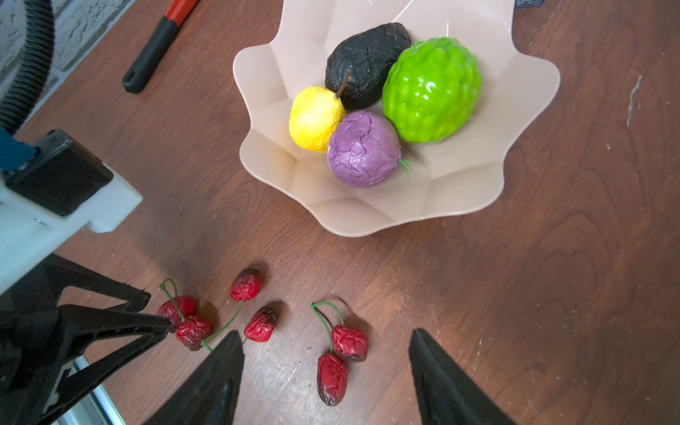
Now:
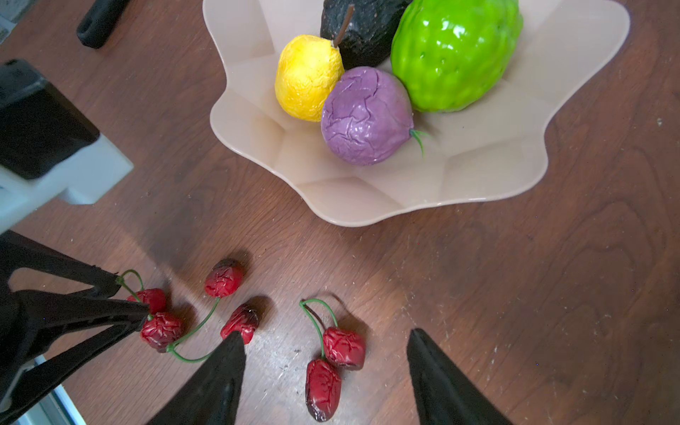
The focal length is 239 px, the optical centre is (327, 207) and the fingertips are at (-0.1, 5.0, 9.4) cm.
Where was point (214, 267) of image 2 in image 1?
[237, 276]
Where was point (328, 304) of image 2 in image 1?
[335, 306]
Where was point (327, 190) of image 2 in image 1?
[332, 208]
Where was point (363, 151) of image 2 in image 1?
[361, 177]
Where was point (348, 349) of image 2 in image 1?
[353, 342]
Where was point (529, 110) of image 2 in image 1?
[493, 140]
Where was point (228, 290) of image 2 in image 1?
[250, 294]
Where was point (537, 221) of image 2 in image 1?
[511, 231]
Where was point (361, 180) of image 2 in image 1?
[360, 199]
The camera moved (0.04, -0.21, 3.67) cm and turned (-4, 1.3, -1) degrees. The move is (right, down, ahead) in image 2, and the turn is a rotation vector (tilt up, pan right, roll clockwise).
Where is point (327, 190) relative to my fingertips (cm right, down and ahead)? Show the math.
Same point in image 1: (332, 208)
Lens distortion: small
Without the rotation = (332, 208) rotated by (4, -1.3, 1) degrees = (327, 191)
Parallax in y = 191 - 190 = 1 px, too small to triangulate
Depth by eye ≈ 15.5 cm
Right of the camera = (x - centre x) × depth / focal length = (327 - 327) × 15.5 / 239 = 0.0 cm
Down from the camera = (y - centre y) × depth / focal length = (190 - 207) × 15.5 / 239 = -1.1 cm
From the fingertips = (right, down, depth) - fingertips = (0.0, -1.1, 15.5) - (-0.1, 5.0, 9.4) = (0.1, -6.1, 6.1) cm
Between the fingers? no
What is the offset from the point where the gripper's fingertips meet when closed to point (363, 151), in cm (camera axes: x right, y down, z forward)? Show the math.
Same point in image 1: (361, 177)
Lens distortion: small, but non-square pixels can throw off triangulation
Depth by eye ≈ 15.0 cm
Right of the camera ≈ 2.3 cm
Down from the camera ≈ -3.3 cm
From the fingertips = (right, down, depth) - fingertips = (2.3, -3.3, 15.0) - (-0.1, 5.0, 9.4) = (2.4, -8.3, 5.6) cm
Between the fingers? no
